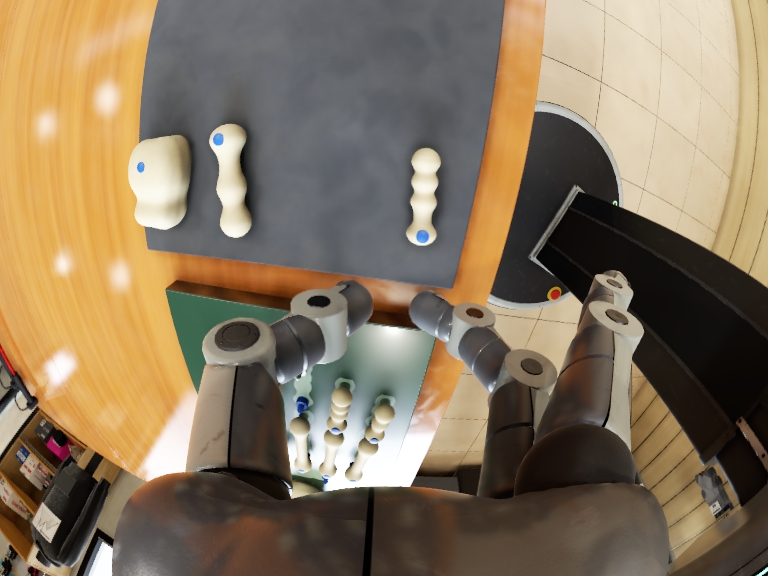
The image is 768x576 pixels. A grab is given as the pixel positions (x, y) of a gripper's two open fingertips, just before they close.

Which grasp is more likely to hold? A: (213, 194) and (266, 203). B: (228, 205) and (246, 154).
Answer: A

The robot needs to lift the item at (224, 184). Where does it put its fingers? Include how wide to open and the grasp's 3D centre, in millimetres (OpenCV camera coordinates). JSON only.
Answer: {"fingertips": [[214, 183], [261, 177]], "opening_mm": 39, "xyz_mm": [-102, -74, 178]}

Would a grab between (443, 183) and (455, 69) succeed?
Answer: No

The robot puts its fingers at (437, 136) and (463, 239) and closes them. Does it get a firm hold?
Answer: No

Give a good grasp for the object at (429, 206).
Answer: [[392, 193], [451, 198]]

